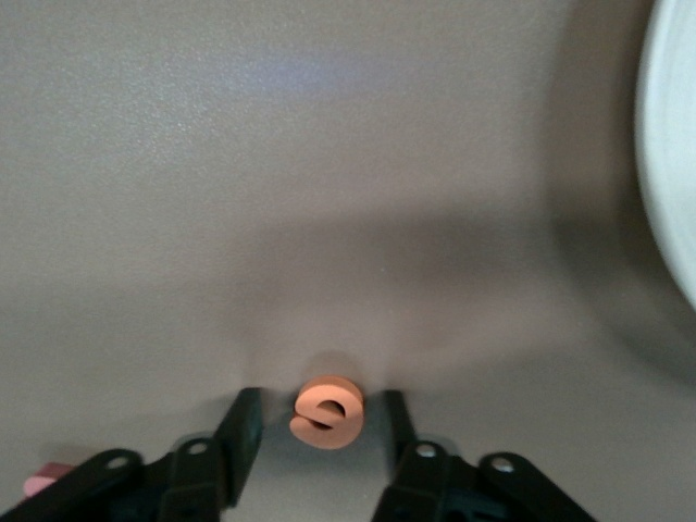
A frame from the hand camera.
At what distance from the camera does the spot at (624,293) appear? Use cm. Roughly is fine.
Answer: 14 cm
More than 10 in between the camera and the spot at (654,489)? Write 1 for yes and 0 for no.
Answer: 0
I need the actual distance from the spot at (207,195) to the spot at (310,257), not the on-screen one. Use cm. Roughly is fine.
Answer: 4 cm
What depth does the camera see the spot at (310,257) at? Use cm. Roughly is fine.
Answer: 14 cm
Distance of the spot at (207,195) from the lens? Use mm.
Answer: 140 mm
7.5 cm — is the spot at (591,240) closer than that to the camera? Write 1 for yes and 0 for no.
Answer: 0
